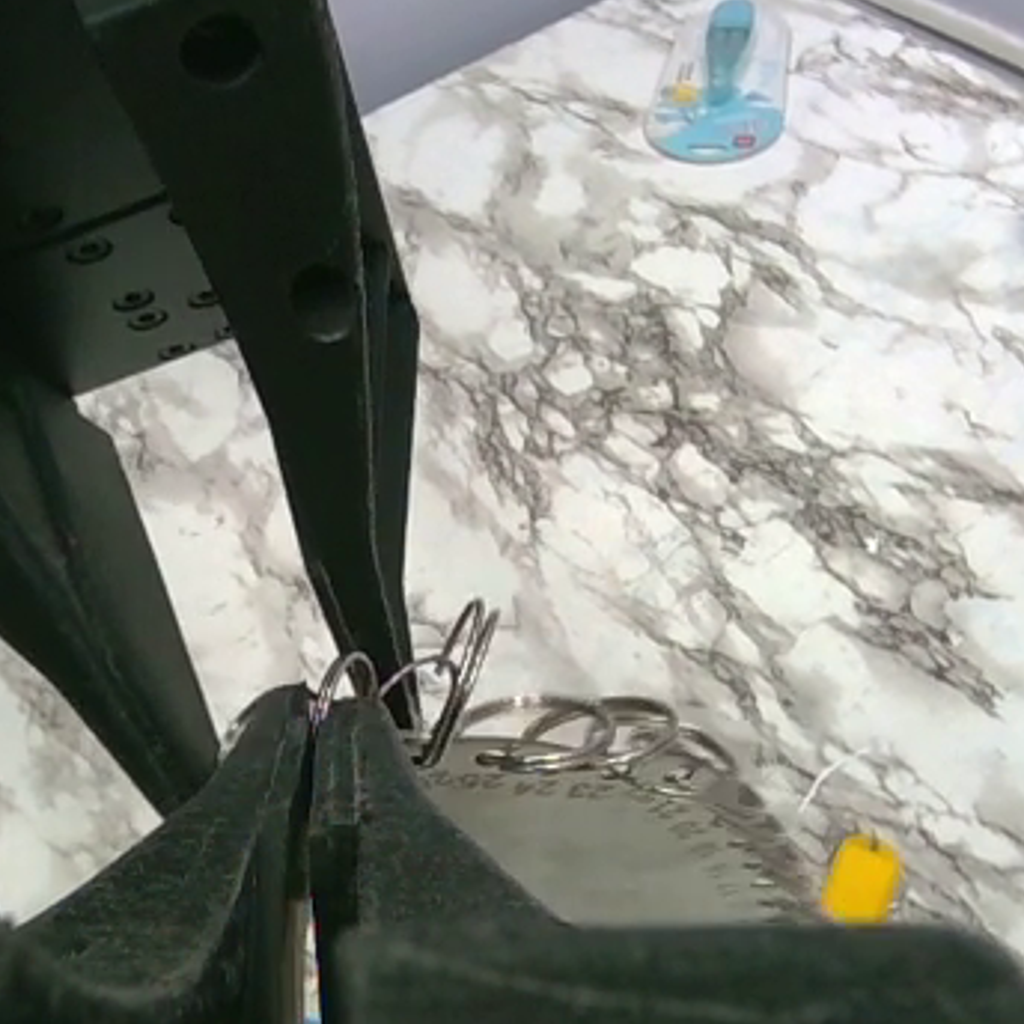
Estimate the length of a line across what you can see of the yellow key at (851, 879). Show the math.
Real size ~ 2.5 cm
Endpoints: (826, 879), (900, 879)
Size in pixels = 900 - 826 = 74 px
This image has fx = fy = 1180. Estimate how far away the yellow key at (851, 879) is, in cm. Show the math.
Depth = focal length * real size / size in pixels = 1180 * 2.5 / 74 = 39.9 cm
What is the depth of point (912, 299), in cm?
59.4
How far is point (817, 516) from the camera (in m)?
0.523
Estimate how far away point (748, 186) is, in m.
0.669
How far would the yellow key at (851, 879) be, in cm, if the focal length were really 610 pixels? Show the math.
Depth = focal length * real size / size in pixels = 610 * 2.5 / 74 = 20.6 cm
